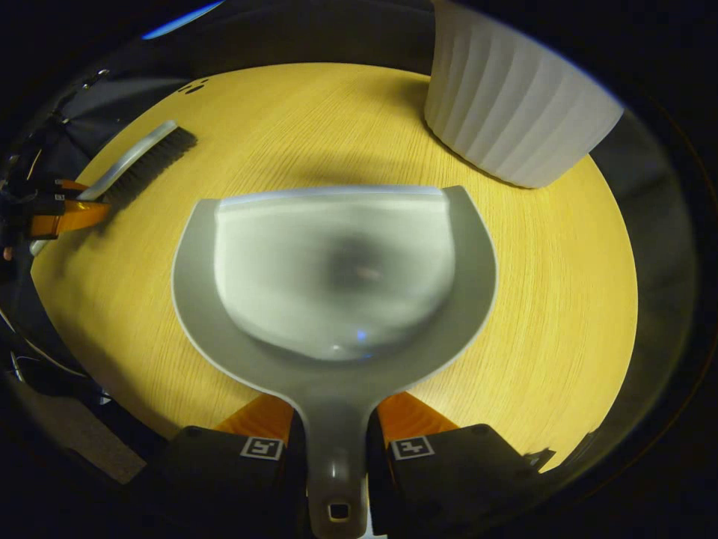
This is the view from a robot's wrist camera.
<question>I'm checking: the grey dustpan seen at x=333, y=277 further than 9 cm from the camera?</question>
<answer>Yep.</answer>
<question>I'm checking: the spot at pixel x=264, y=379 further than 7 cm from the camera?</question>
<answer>Yep.</answer>
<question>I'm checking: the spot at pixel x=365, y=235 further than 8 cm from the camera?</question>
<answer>Yep.</answer>
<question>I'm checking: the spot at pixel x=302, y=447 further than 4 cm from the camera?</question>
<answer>Yep.</answer>
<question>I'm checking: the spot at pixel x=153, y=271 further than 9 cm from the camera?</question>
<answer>Yep.</answer>
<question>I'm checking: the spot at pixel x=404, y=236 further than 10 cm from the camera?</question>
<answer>Yep.</answer>
